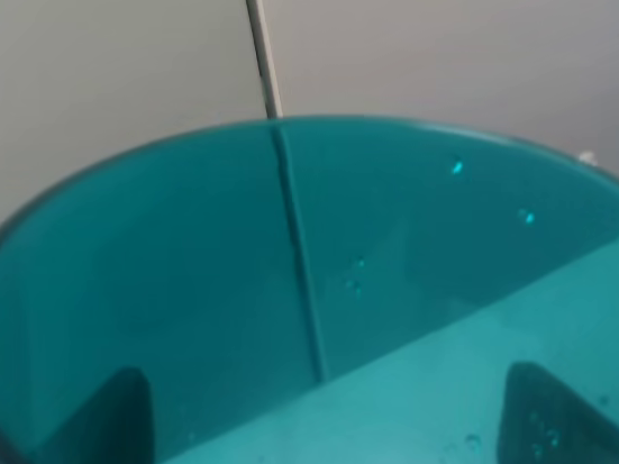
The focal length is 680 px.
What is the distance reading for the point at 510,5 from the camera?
418mm

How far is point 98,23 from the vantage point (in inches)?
13.19

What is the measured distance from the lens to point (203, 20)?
1.181 feet

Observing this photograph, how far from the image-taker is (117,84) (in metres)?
0.351

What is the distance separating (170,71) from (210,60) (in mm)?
23

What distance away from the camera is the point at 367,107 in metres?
0.415

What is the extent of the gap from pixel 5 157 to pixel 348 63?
194 mm

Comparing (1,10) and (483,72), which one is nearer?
(1,10)

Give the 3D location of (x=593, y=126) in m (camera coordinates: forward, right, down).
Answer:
(0.491, 0.201, -0.075)

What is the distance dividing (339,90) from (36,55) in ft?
0.550

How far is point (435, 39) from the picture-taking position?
1.351ft

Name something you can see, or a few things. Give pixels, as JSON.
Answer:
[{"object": "cup", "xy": [157, 275]}]

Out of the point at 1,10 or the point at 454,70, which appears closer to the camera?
the point at 1,10

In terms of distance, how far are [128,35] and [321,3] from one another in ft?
0.350

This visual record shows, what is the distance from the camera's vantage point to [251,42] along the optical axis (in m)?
0.375

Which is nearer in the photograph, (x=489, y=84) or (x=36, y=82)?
(x=36, y=82)

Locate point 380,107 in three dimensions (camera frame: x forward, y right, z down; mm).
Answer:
(418, 43, -76)

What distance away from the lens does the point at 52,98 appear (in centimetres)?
33.8
